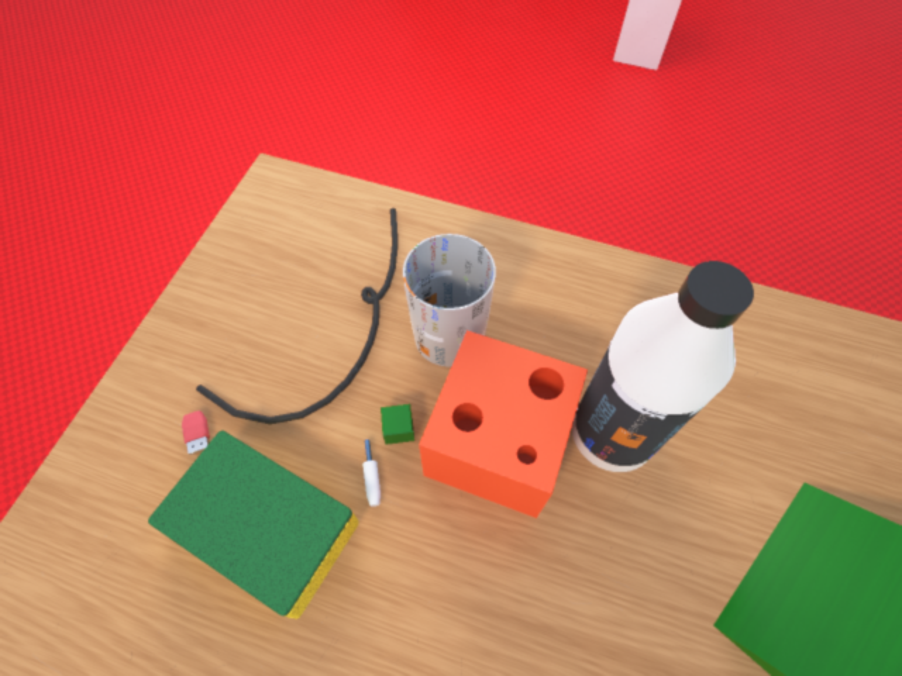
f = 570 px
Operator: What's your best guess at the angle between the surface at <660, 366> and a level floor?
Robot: 64°
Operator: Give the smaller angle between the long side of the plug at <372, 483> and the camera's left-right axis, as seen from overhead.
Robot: 79°
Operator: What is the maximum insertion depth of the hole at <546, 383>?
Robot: 3 cm
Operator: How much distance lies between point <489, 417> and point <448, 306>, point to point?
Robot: 15 cm
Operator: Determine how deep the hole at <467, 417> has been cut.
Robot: 3 cm
